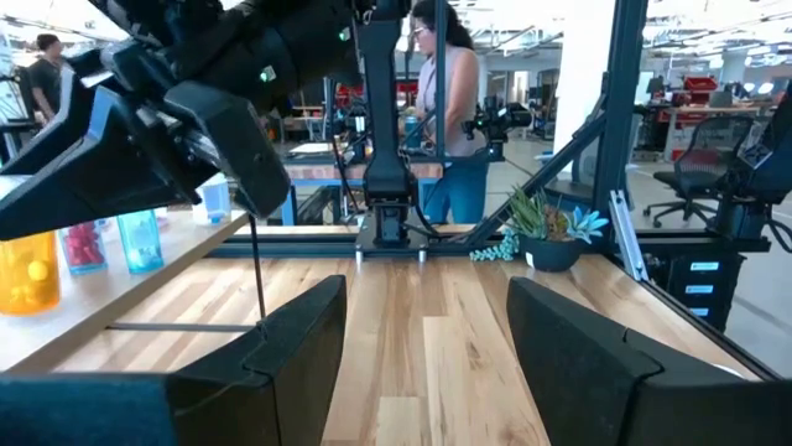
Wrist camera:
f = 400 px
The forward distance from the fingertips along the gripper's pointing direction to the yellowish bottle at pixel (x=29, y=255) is 0.091 m.
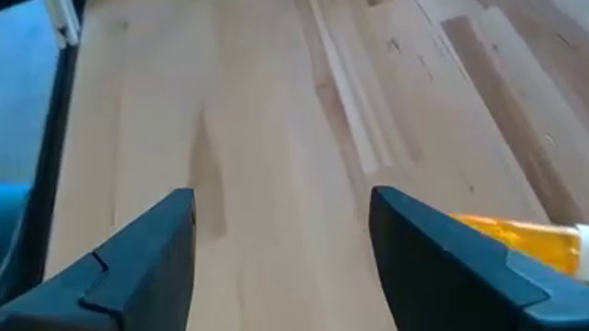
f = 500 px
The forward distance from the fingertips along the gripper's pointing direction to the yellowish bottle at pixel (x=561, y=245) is 0.112 m.
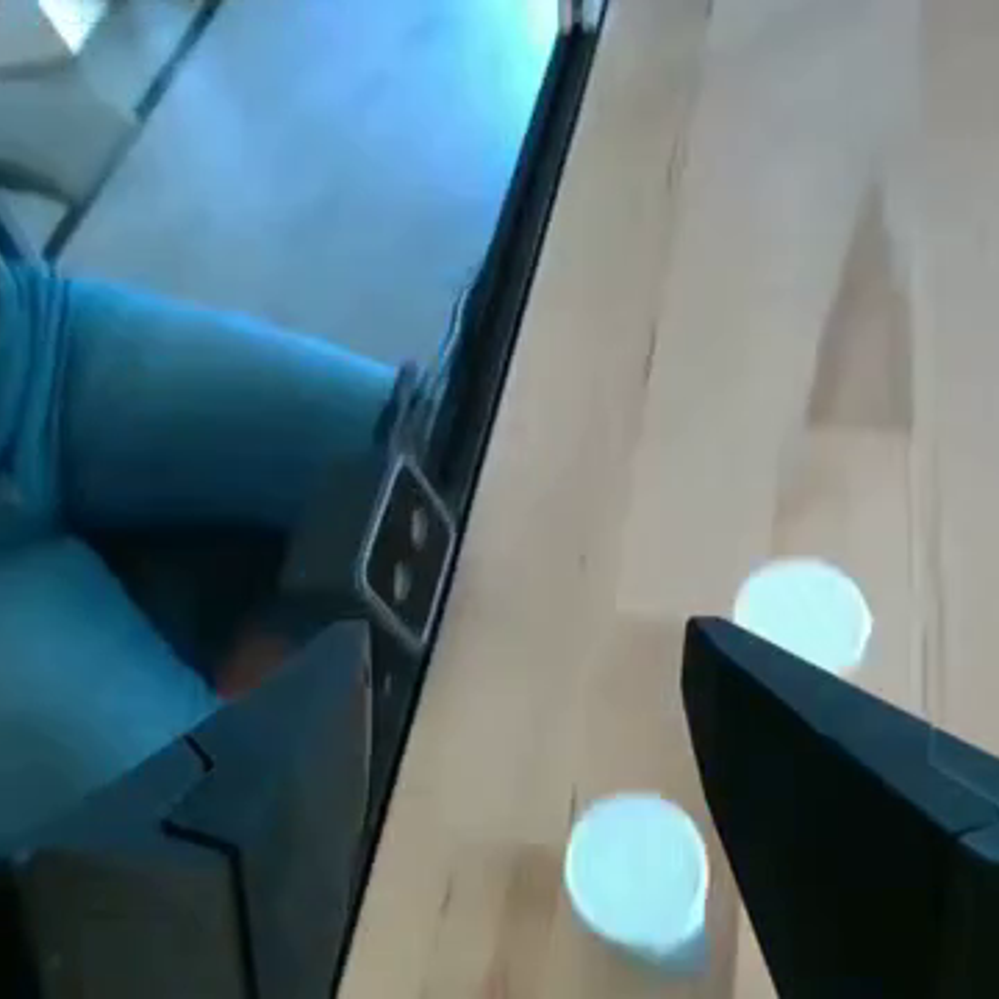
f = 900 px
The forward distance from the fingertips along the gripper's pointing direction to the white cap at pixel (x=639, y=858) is 0.036 m.
